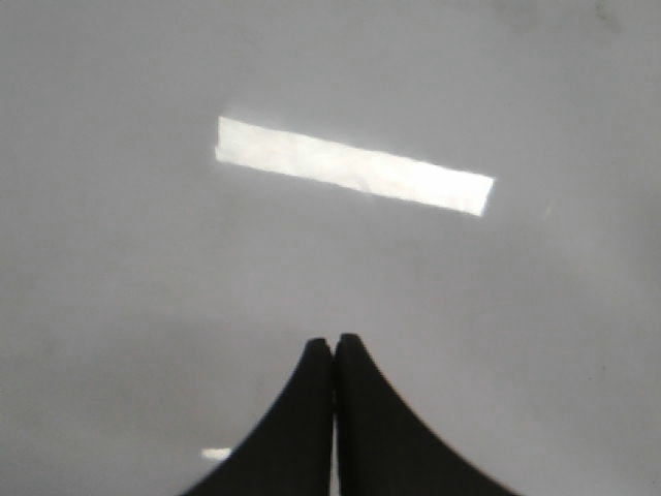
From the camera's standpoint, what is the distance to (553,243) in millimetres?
229

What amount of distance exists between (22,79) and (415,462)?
0.23 meters

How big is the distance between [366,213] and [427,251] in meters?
0.03

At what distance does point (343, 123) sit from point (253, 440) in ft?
0.59

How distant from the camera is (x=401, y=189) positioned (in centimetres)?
22.5

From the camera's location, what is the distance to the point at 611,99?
258 millimetres

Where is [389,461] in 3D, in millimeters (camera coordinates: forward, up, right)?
(68, -30, 7)

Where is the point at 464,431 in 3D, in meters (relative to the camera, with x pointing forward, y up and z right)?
(0.198, -0.075, 0.050)

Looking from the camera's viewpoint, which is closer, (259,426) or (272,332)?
(259,426)

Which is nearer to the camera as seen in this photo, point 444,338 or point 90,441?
point 90,441

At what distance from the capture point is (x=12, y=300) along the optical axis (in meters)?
0.19

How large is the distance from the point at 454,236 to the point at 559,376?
0.234ft

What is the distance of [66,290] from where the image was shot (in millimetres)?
190

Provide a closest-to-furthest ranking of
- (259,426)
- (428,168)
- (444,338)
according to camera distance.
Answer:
(259,426) → (444,338) → (428,168)

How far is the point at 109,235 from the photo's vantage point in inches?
7.82

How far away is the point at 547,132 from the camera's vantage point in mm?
248

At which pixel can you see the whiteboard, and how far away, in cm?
[155, 259], 19.8 cm

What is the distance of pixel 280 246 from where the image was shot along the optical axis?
0.21 meters
